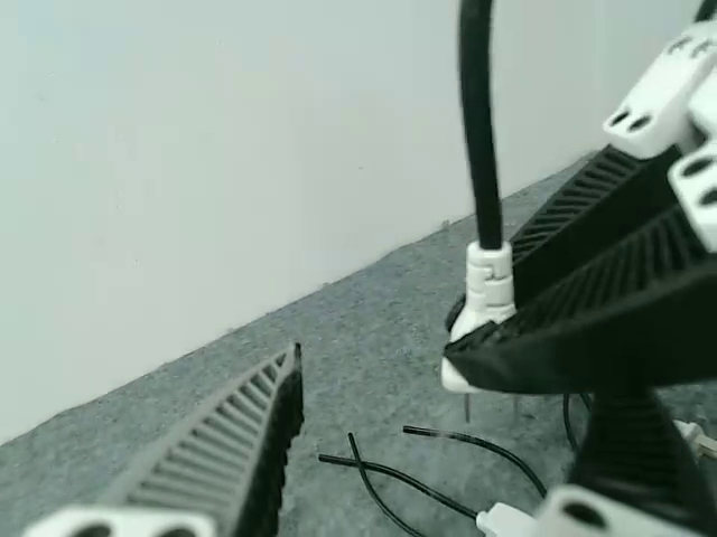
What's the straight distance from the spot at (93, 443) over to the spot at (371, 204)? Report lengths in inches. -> Around 15.0 in, point to point.
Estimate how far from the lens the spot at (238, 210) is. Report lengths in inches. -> Roughly 21.0 in from the viewpoint.
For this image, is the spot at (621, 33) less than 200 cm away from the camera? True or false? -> true
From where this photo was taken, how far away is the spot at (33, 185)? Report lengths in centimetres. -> Depth: 43.6 cm.
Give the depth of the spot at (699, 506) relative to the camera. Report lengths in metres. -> Maybe 0.079 m.
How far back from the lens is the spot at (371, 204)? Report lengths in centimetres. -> It's roughly 61.4 cm from the lens.
